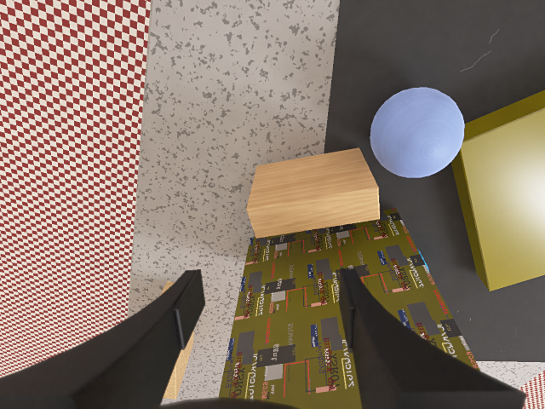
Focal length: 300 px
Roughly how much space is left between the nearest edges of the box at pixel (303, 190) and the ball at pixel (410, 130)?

7 mm

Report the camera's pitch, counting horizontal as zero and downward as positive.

58°

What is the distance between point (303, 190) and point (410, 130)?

71 mm

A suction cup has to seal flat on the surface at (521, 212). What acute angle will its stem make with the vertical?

0°

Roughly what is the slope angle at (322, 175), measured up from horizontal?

90°

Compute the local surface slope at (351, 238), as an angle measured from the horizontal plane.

90°

